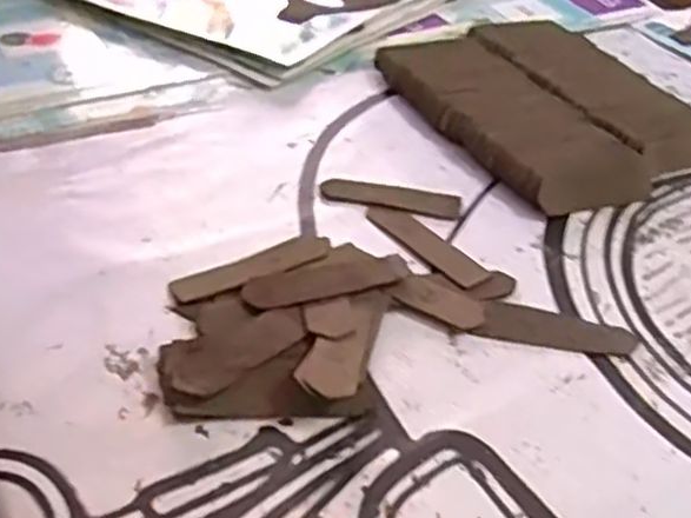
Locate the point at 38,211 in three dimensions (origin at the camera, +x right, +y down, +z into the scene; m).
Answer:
(-0.199, -0.031, 0.519)

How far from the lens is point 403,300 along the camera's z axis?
18.63 inches

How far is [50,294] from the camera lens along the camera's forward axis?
46.1 centimetres

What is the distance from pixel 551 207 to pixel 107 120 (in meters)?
0.342

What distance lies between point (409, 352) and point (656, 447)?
141mm

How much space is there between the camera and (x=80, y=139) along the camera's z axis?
0.592 meters

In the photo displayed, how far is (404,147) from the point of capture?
0.616m

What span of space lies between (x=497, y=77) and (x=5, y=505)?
489mm

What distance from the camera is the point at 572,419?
42.0 centimetres

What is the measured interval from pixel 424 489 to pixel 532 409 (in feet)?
0.269

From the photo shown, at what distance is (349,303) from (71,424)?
0.535ft

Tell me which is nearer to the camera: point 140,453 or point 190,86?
point 140,453

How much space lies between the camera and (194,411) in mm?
403

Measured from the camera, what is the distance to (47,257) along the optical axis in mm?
485

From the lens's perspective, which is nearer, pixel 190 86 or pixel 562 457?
pixel 562 457

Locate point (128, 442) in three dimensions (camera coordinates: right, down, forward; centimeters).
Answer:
(-10.7, 9.1, 39.5)

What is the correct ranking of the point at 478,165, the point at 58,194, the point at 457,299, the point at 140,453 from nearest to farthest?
the point at 140,453
the point at 457,299
the point at 58,194
the point at 478,165

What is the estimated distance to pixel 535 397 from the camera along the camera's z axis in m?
0.431

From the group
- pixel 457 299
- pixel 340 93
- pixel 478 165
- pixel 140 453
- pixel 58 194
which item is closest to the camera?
pixel 140 453

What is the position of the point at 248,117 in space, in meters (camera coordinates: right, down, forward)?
(-0.076, -0.113, 0.628)

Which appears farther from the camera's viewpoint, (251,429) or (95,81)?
(95,81)

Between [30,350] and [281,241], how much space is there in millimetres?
166

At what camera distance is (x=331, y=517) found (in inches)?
14.53
